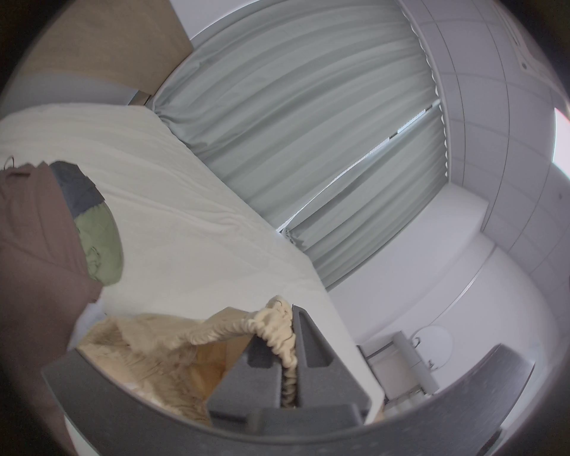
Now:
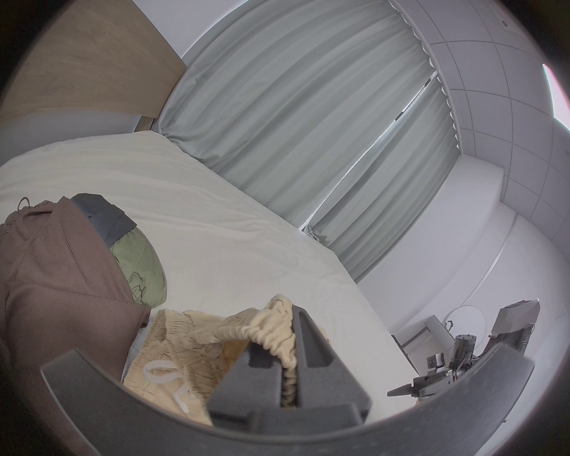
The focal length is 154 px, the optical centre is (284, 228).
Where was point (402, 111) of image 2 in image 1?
[397, 131]
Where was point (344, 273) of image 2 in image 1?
[316, 280]
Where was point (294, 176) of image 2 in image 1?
[280, 176]
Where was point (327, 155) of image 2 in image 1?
[315, 161]
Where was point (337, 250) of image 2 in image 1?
[312, 256]
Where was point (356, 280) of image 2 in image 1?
[327, 289]
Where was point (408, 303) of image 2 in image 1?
[376, 316]
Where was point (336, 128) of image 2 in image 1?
[329, 136]
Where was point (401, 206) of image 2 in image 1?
[381, 222]
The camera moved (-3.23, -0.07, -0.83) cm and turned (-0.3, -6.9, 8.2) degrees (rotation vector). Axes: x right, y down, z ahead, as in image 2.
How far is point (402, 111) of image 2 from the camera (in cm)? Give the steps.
In image 1: (397, 131)
Lens distortion: too large to triangulate
Depth by eye ≈ 103.4 cm
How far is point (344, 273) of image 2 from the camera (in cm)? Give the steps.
In image 1: (316, 280)
Lens distortion: small
With the camera's turn undone = (316, 280) rotated by (0.3, 6.9, -8.2) degrees = (343, 274)
Parallax in x = 343 − 344 = -1 px, too small to triangulate
Depth by eye ≈ 128.9 cm
